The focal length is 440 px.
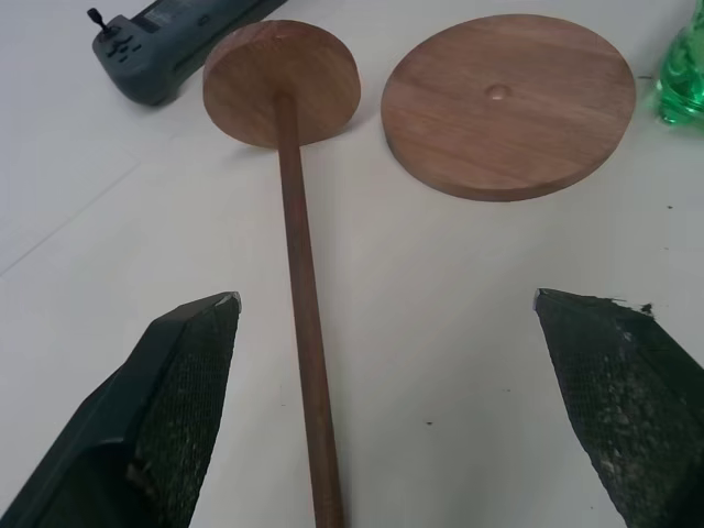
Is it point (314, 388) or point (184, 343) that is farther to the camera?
point (314, 388)

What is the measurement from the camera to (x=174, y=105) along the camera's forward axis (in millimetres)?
343

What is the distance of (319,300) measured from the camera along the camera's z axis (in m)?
0.228

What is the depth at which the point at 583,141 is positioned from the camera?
225 mm

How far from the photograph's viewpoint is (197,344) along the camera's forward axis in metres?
0.077

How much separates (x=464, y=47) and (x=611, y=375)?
0.257 m

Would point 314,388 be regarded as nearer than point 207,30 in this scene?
Yes

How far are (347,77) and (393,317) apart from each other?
13.4cm

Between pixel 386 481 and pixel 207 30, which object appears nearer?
pixel 386 481

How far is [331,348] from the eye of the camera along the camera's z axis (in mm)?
215

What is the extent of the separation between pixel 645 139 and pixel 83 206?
0.363 metres

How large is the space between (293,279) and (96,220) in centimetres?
18.3

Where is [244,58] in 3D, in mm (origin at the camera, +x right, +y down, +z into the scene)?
(-55, -107, 222)

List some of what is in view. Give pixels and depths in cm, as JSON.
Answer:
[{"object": "rod", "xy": [296, 221], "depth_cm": 22.1}]

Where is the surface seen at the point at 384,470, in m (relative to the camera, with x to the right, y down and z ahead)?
(0.014, 0.086, 0.182)

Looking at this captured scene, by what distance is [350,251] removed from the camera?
0.779 feet

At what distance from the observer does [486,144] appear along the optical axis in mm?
237

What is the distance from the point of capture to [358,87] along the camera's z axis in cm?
24.6
